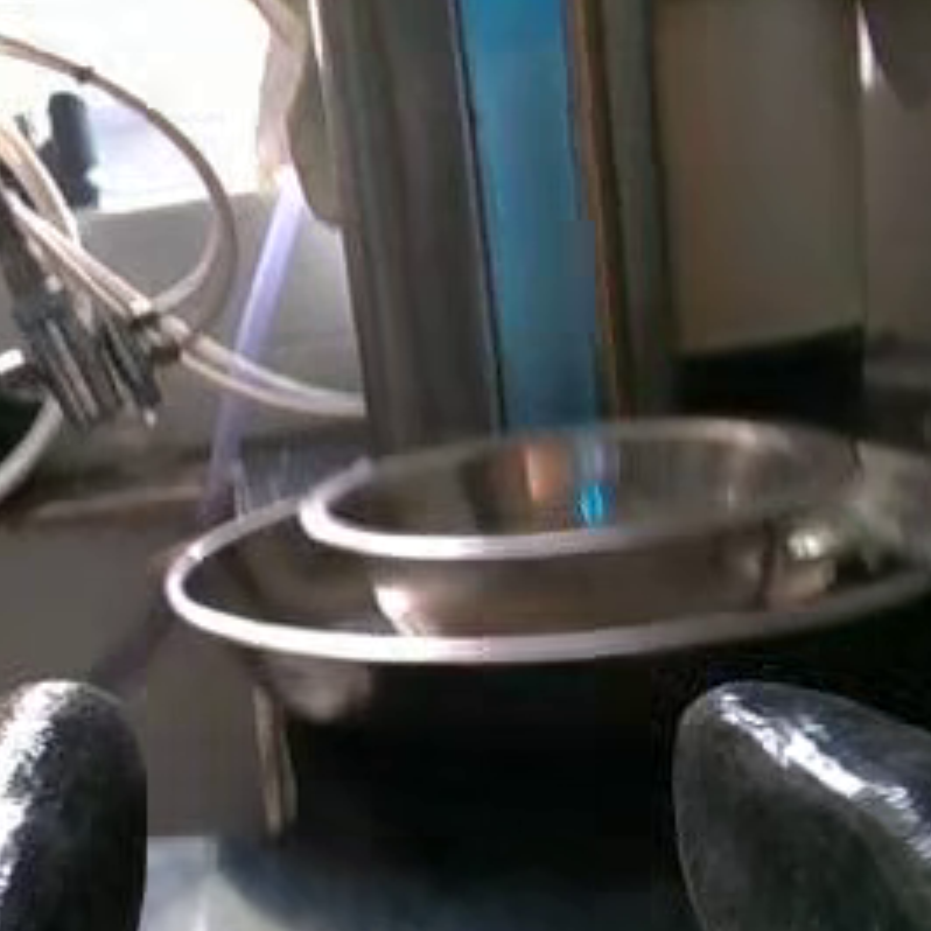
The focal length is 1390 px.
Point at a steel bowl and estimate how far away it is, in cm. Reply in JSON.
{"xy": [698, 477], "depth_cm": 34.5}
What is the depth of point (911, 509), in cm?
30.5
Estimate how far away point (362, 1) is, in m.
0.45
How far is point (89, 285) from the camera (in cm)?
60.7
